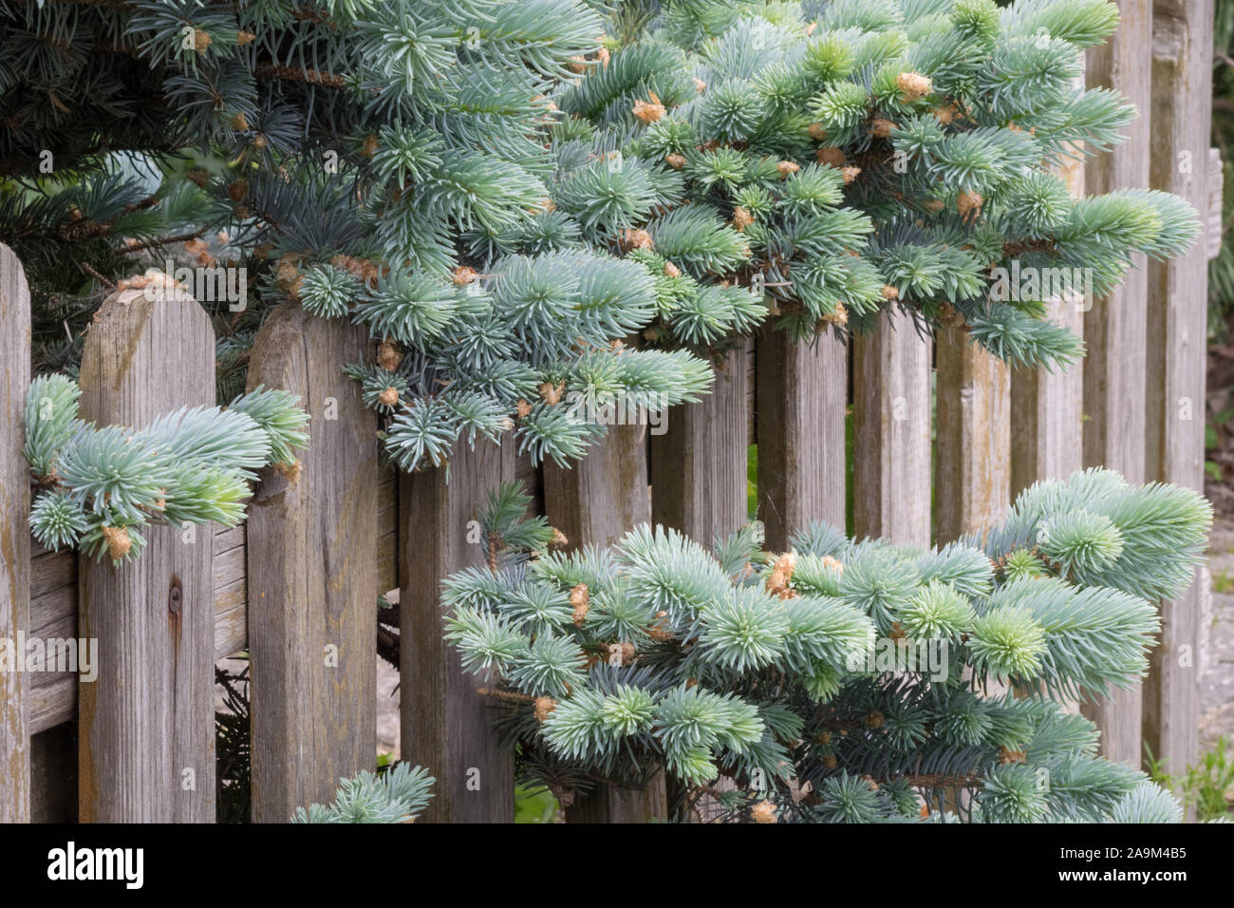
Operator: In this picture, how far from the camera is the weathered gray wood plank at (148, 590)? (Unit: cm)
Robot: 119 cm
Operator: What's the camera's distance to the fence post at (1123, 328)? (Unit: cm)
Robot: 219 cm
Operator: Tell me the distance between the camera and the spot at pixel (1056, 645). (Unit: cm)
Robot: 121 cm
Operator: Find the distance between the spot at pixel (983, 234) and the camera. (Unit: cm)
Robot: 140 cm
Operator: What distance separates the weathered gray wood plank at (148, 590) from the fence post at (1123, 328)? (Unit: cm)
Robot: 134 cm
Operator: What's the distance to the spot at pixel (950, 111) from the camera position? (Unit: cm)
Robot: 132 cm
